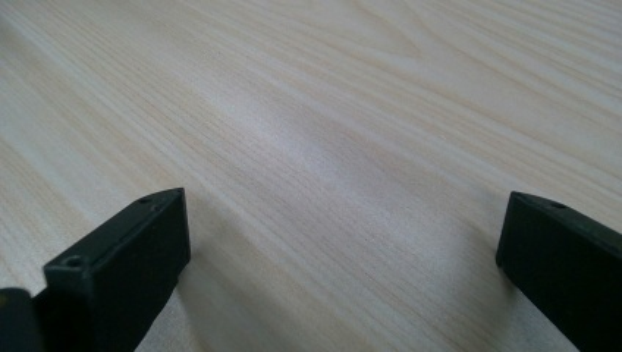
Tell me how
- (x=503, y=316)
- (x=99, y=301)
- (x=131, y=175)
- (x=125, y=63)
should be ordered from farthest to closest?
(x=125, y=63) → (x=131, y=175) → (x=503, y=316) → (x=99, y=301)

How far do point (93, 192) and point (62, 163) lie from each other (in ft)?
0.062

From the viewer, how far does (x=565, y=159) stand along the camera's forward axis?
4.52 inches

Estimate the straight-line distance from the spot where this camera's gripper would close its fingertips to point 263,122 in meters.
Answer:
0.040

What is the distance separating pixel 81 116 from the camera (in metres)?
0.125

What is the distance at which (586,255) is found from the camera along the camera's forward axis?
0.200 feet

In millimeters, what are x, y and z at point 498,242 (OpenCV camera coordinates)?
(61, 22, 102)

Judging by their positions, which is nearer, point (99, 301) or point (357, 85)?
point (99, 301)

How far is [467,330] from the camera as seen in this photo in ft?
0.300

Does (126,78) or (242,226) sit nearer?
(242,226)

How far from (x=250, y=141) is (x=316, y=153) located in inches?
0.99

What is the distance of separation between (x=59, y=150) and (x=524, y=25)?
202mm

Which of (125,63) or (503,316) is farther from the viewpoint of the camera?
(125,63)

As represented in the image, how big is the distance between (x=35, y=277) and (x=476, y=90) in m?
0.168

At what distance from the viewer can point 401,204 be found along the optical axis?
10.8 centimetres

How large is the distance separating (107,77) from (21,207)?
60 millimetres

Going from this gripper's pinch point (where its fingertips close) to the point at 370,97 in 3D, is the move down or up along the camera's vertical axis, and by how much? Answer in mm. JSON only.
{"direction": "up", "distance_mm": 38}

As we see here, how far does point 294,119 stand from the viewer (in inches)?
4.85

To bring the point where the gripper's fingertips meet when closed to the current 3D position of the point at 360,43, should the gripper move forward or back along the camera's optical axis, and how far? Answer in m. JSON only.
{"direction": "forward", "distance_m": 0.028}

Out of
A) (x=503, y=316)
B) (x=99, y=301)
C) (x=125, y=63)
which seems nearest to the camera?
(x=99, y=301)

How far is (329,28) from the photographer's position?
145 millimetres

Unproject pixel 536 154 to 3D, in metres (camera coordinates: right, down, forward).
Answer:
(0.083, -0.008, 0.116)

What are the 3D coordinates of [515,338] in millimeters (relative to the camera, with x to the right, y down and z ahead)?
(59, 47, 91)

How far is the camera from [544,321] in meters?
0.092

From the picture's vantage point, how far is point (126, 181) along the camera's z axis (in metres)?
0.112

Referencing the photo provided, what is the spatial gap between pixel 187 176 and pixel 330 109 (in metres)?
0.059

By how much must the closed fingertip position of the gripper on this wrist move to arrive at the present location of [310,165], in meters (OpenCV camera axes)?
(-0.009, -0.010, 0.002)
